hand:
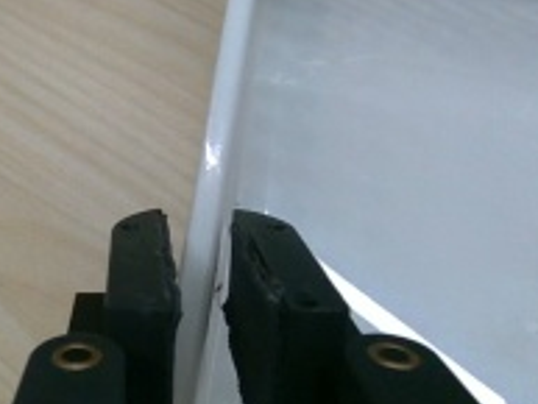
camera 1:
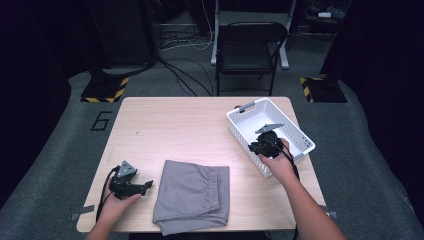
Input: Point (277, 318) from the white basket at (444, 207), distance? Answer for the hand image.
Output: Looks like 143 millimetres.
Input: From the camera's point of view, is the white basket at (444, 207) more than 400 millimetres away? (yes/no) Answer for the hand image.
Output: no
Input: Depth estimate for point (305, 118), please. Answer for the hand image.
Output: Close to 215 millimetres.
